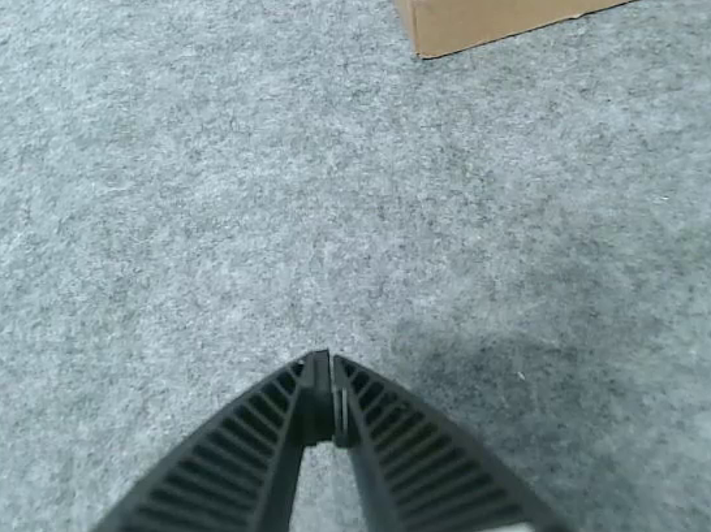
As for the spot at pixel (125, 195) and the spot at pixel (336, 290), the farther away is the spot at pixel (125, 195).
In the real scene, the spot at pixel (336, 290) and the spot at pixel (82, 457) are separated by 9.7 centimeters, point to point.
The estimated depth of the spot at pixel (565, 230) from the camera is 19.9 centimeters.
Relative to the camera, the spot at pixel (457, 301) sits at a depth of 19.3 centimeters.
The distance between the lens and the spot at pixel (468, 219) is 20.8 centimeters.
